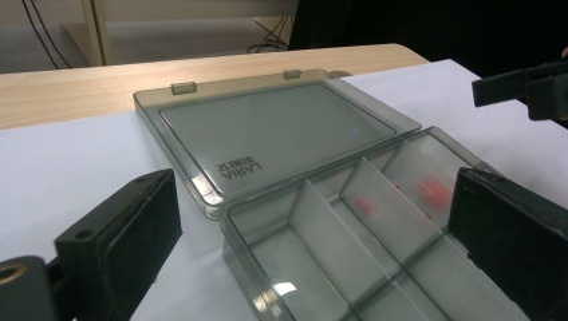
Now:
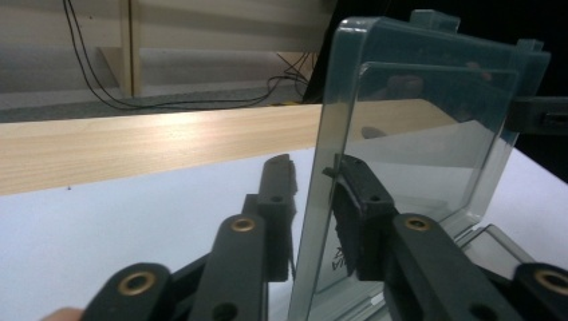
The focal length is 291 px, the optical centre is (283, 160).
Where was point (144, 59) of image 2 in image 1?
[114, 36]
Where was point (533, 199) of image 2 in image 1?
[505, 127]
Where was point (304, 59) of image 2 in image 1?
[283, 23]
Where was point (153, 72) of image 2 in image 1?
[126, 50]
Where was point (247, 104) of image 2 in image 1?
hidden
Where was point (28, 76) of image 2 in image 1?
out of view
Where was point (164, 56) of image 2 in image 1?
[135, 32]
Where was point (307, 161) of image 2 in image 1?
hidden
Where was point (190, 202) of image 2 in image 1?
[134, 142]
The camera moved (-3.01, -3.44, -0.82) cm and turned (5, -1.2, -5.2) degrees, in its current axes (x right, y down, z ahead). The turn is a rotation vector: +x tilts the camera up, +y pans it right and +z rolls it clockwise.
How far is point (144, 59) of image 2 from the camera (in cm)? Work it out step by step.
In image 1: (114, 36)
Lens distortion: small
Without the rotation = (114, 36) rotated by (-5, 1.2, 5.2) degrees = (138, 53)
Disparity in x = 138 − 144 = -6 px, too small to triangulate
Depth ≈ 162.5 cm
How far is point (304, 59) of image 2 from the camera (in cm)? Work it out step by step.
In image 1: (283, 23)
Lens distortion: small
Without the rotation = (283, 23) rotated by (-5, 1.2, 5.2) degrees = (300, 54)
Disparity in y = 54 − 59 = -5 px, too small to triangulate
Depth ≈ 207.2 cm
